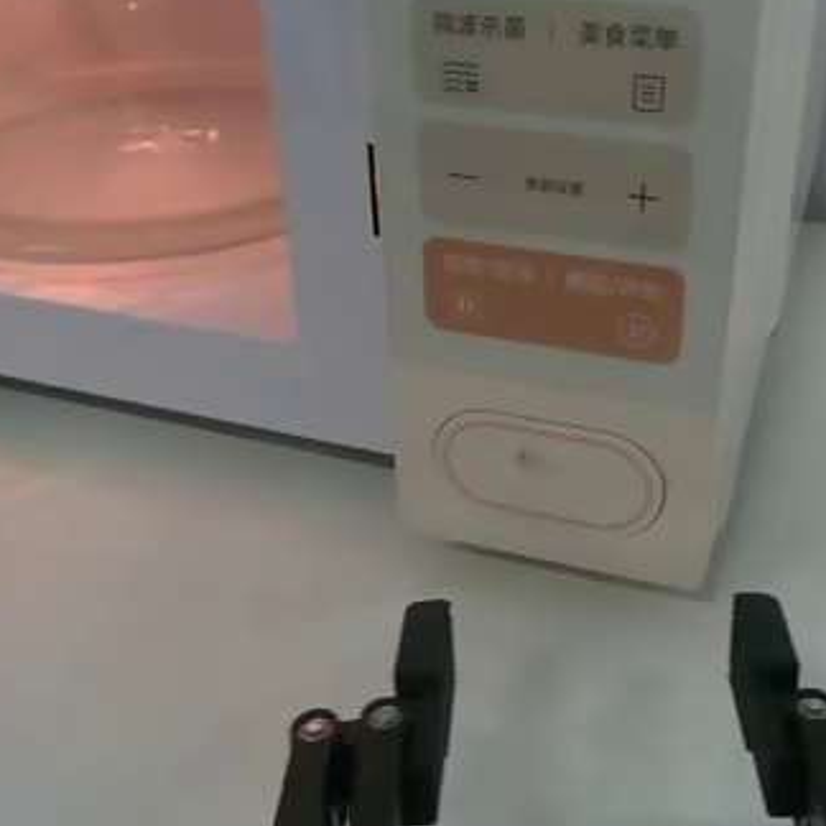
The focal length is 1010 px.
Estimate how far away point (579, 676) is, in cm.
24.4
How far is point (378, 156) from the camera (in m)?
0.217
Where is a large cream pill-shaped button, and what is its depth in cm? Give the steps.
Position in the image: (546, 472)
Edges: (434, 451), (663, 492)
Size in pixels = √((663 − 434)² + (492 − 451)²) = 233 px
Real size ≈ 5.7 cm
Depth = focal length × real size ÷ size in pixels = 1010 × 5.7 ÷ 233 = 24.7 cm
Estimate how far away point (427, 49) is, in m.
0.203
